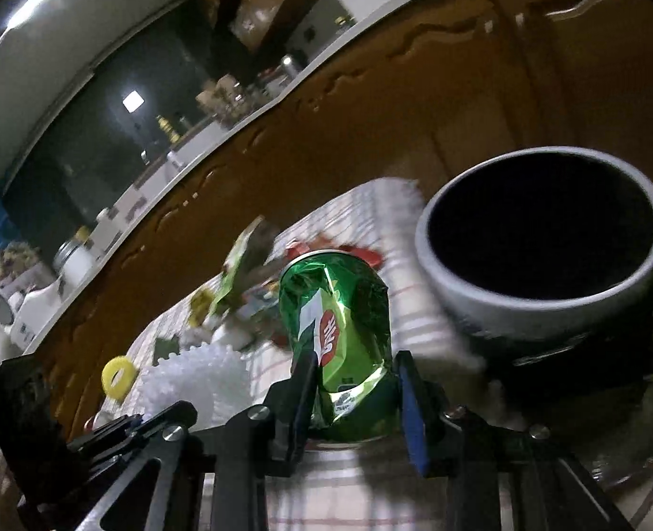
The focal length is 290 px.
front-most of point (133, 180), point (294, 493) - point (294, 493)
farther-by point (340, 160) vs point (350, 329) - 132.0 cm
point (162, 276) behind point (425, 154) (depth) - 59.2 cm
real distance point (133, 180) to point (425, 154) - 196.5 cm
